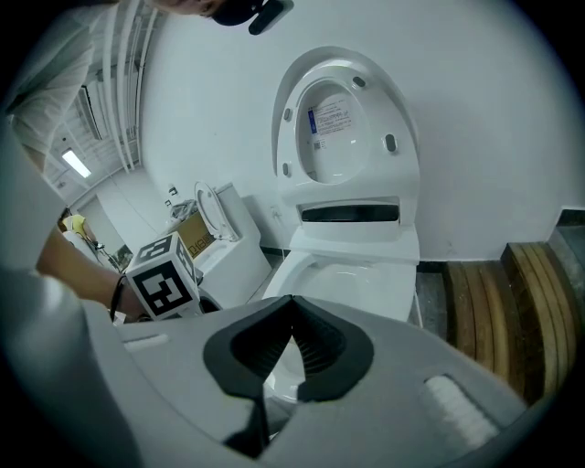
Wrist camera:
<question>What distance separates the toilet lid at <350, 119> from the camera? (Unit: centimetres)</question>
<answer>30.7 cm</answer>
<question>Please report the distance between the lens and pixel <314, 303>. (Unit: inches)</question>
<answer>3.6 in</answer>
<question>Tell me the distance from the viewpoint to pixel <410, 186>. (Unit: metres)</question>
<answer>0.236 m</answer>
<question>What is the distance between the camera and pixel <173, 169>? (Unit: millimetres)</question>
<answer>1335 mm</answer>
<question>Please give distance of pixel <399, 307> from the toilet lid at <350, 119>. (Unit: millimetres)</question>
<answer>483 mm</answer>
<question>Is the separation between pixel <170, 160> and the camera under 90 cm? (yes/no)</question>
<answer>no</answer>
